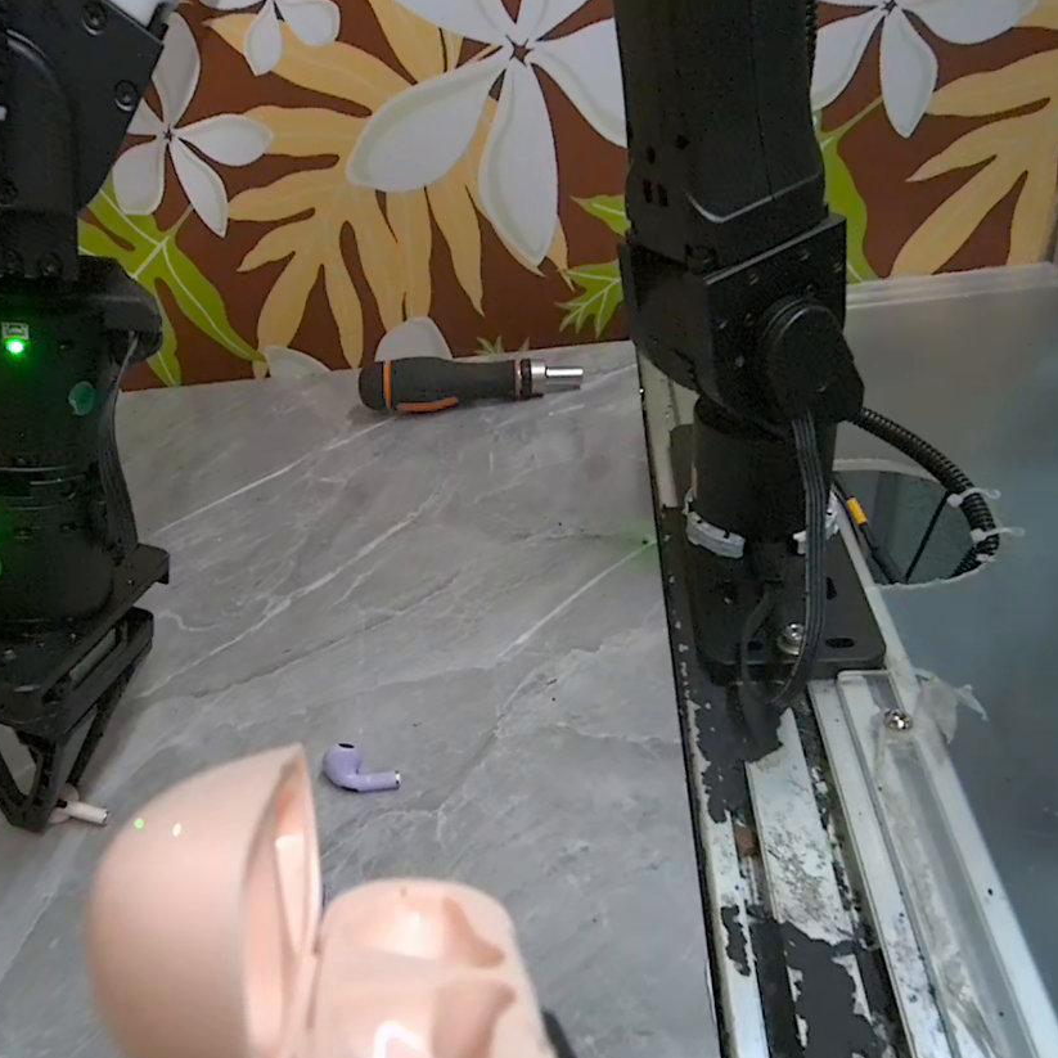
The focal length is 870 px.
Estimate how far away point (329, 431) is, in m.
0.62
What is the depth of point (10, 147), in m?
0.21
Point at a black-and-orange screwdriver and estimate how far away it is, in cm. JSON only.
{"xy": [403, 382], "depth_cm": 59.6}
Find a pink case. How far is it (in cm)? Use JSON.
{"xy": [205, 1014], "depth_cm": 6.5}
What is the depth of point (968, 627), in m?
0.36
